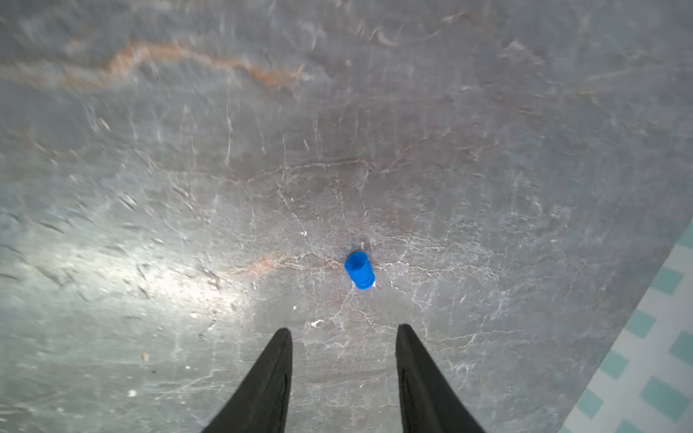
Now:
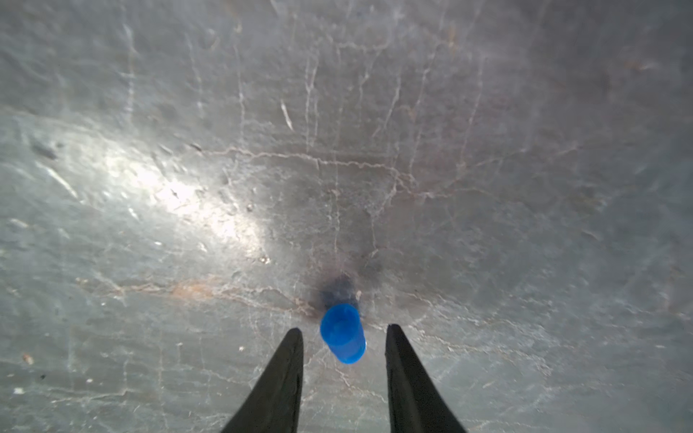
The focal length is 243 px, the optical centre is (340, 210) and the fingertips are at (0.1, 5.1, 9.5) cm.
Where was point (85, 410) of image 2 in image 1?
[181, 401]
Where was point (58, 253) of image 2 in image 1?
[179, 257]
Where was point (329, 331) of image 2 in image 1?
[352, 271]
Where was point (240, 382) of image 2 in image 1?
[296, 340]
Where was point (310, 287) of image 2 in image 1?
[333, 246]
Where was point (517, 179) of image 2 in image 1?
[427, 152]
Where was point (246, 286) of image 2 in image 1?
[294, 255]
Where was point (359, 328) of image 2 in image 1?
[369, 267]
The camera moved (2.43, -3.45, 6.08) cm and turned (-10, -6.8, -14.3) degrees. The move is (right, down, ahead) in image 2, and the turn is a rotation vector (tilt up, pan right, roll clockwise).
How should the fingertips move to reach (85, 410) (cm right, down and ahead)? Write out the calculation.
Match in image 1: (181, 401)
Lens distortion: small
Corrected for the turn = (181, 401) rotated by (10, 6.8, 14.3) degrees = (202, 297)
Parallax in x = 202 - 85 = 117 px
Pixels from centre = 202 - 340 = -138 px
Depth = (focal length · move right - pixels from centre · move ahead) / parallax = (243 · 2.43 - (-138) · 6.08) / 117 = (590.49 - (-839.04)) / 117 = 1429.53 / 117 = 12.2 cm
Right of the camera ≈ -12.9 cm
Down from the camera ≈ 9.4 cm
From the fingertips = (right, down, depth) - fingertips = (-12.9, 9.4, 12.2) - (0.1, 5.1, 9.5) = (-13.0, 4.3, 2.7) cm
Between the fingers? no
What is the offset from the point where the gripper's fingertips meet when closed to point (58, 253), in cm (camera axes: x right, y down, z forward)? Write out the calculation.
Match in image 1: (179, 257)
Lens distortion: small
Corrected for the turn = (179, 257) rotated by (10, 6.8, 14.3) degrees = (217, 178)
Parallax in x = 217 - 58 = 159 px
Pixels from centre = 217 - 340 = -123 px
Depth = (focal length · move right - pixels from centre · move ahead) / parallax = (243 · 2.43 - (-123) · 6.08) / 159 = (590.49 - (-747.84)) / 159 = 1338.33 / 159 = 8.4 cm
Right of the camera = (x - centre x) · depth / focal length = (58 - 340) · 8.4 / 243 = -9.7 cm
Down from the camera = (y - centre y) · depth / focal length = (253 - 210) · 8.4 / 243 = 1.5 cm
From the fingertips = (right, down, depth) - fingertips = (-9.7, 1.5, 8.4) - (0.1, 5.1, 9.5) = (-9.8, -3.6, -1.1) cm
Between the fingers? no
